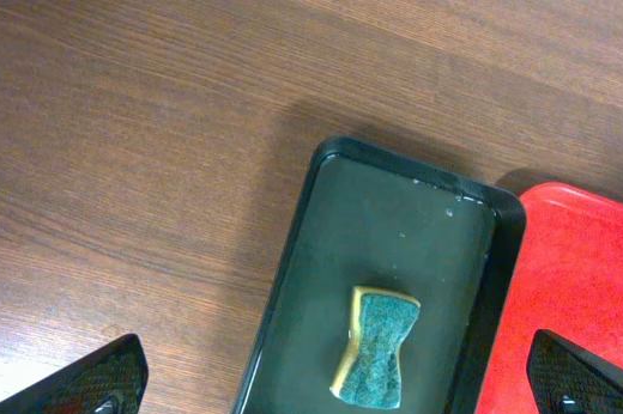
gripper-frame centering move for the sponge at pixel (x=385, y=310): 3.7 cm right / 13.6 cm down.
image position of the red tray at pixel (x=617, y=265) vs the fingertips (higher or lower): Higher.
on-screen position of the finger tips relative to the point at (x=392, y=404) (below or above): Above.
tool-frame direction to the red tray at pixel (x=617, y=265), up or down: Down.
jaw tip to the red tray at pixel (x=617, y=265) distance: 39.1 cm.
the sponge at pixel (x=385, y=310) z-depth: 31.6 cm.
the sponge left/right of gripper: Right.
